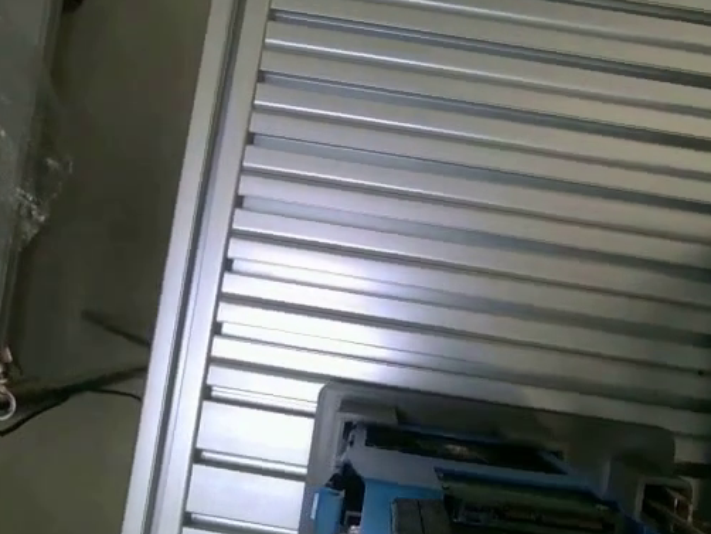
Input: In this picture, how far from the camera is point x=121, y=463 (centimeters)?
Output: 118.5
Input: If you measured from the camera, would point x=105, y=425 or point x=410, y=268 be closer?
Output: point x=410, y=268
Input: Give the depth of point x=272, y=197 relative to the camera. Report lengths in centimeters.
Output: 35.4
